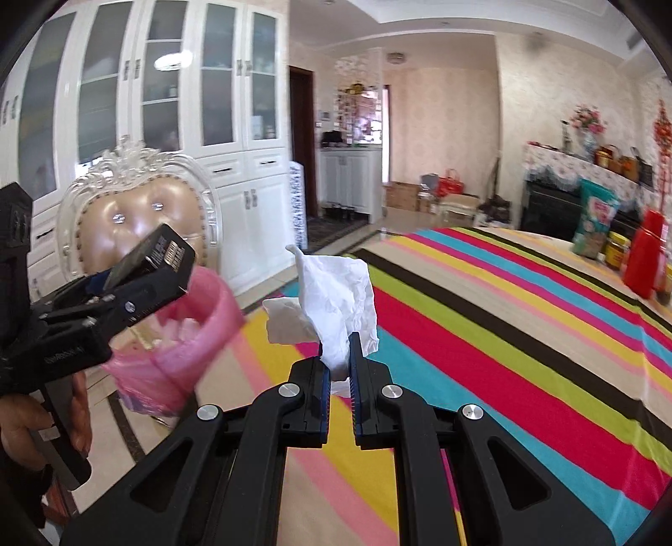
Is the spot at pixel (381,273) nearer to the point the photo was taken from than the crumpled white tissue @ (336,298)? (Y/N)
N.
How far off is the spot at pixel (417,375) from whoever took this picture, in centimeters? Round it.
Close to 25 centimeters.
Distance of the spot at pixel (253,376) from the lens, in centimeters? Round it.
Roughly 25 centimeters from the viewpoint.
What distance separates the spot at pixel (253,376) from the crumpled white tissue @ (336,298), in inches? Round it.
Roughly 7 inches.
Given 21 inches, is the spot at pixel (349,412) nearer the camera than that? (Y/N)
Y.
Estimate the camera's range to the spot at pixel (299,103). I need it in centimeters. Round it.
Depth: 269 centimeters.
